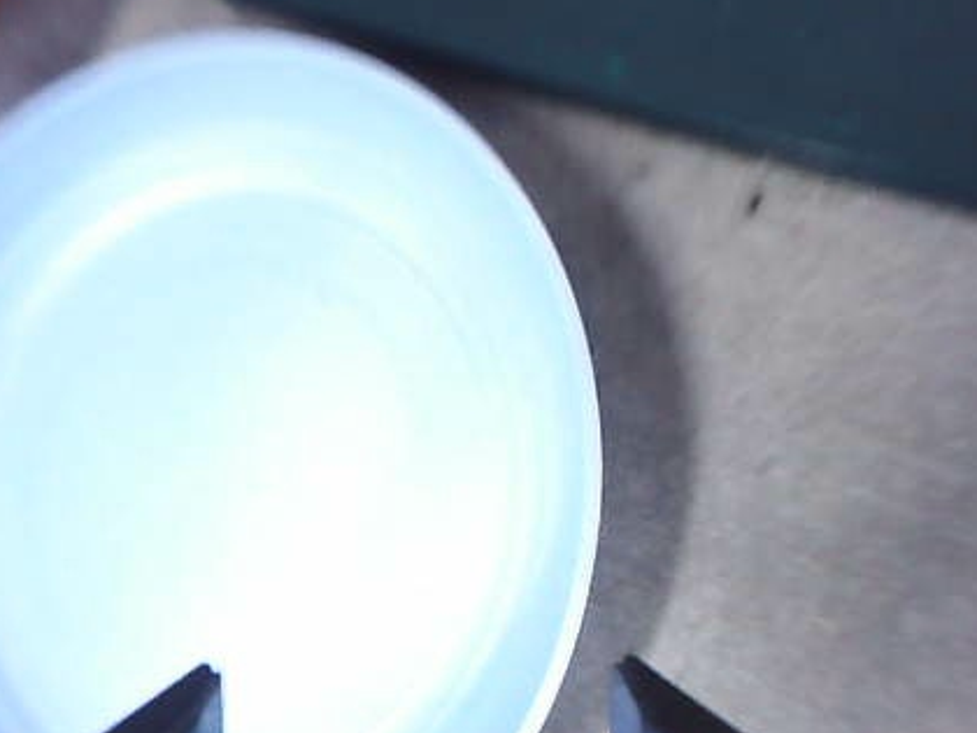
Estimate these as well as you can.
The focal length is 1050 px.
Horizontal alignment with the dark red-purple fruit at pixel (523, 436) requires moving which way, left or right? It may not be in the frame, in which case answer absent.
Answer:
absent
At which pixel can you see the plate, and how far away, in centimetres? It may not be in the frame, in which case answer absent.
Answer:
(212, 494), 25.1 cm
